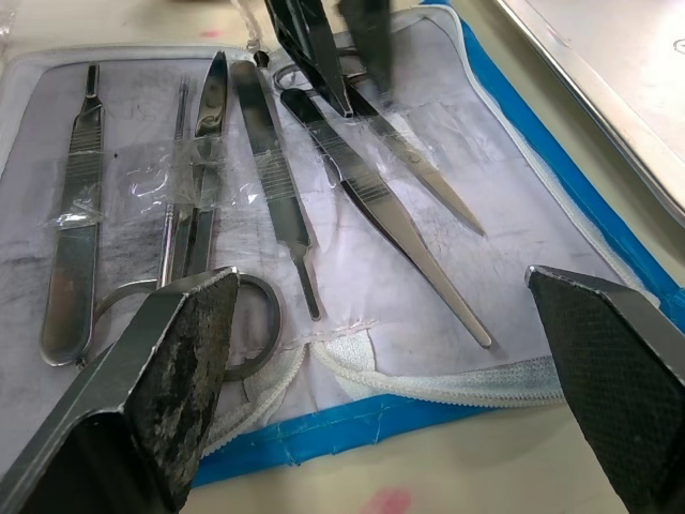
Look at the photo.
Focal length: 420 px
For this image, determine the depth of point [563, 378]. 8 centimeters
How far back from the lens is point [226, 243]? 11 centimeters
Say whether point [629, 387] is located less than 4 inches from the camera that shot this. yep
